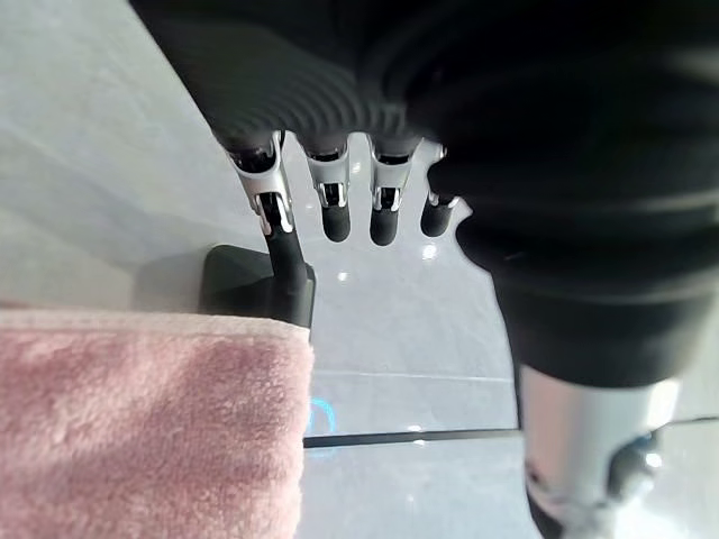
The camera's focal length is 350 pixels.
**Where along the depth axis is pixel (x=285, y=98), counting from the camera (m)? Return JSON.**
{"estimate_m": 0.075}

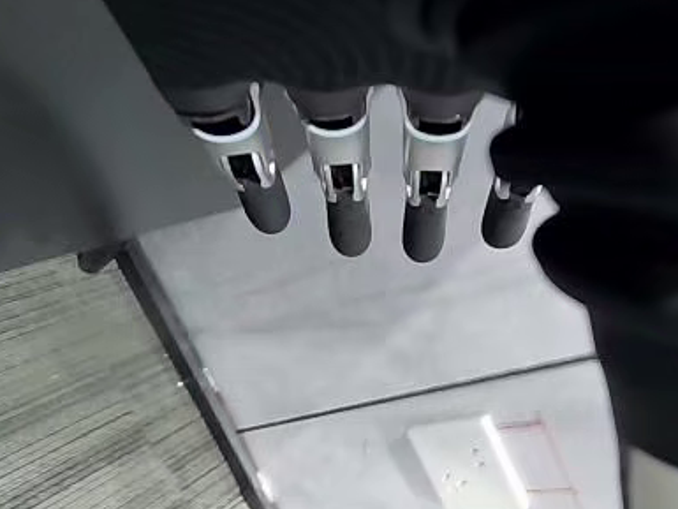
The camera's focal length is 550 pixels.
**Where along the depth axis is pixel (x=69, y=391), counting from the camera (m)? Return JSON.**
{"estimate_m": 0.598}

